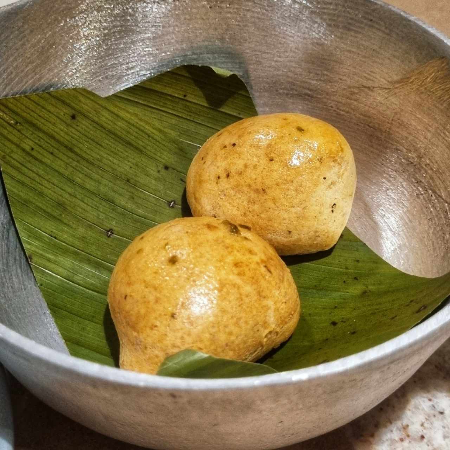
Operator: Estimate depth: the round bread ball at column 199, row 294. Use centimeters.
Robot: Approximately 24.6 centimeters
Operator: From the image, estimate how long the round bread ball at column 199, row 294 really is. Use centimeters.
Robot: Approximately 6.0 centimeters
